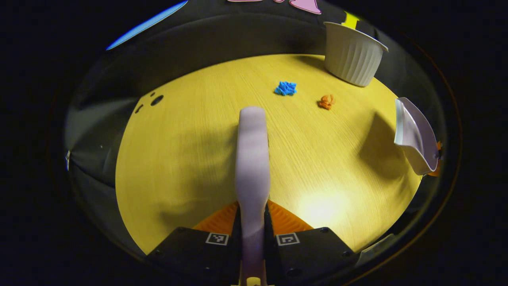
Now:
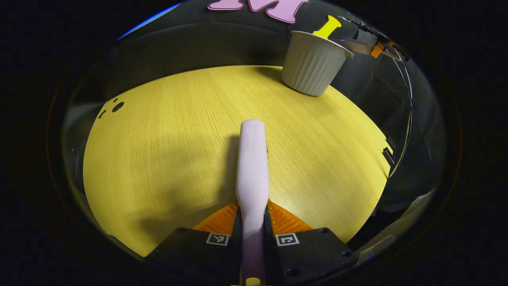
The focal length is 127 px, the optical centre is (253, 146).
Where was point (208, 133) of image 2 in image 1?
hidden
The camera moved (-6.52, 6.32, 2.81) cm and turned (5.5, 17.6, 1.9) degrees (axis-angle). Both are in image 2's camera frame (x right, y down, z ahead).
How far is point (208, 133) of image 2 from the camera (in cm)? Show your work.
In image 1: hidden, so can't triangulate
Estimated depth ≈ 22.5 cm
